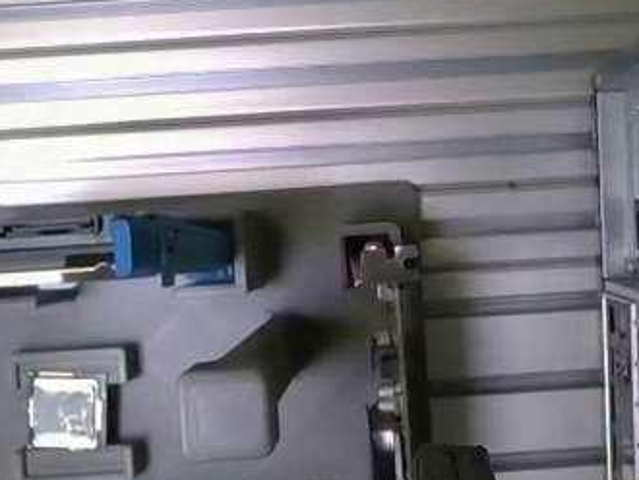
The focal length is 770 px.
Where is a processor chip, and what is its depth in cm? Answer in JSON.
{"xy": [68, 399], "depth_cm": 36.1}
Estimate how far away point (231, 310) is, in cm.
37.1
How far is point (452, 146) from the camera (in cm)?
37.8
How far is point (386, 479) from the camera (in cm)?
30.4
